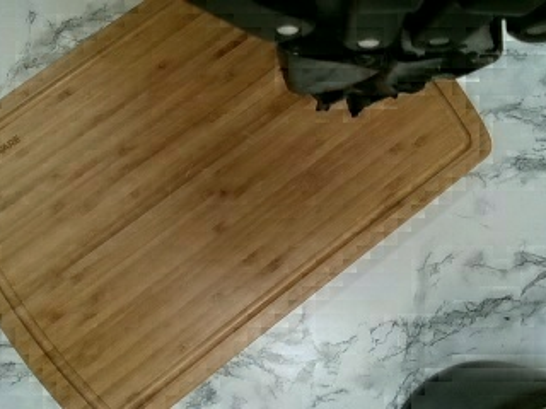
What is the depth value of the cutting board at (203, 222) in m? 0.429 m
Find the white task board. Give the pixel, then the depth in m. not in this picture
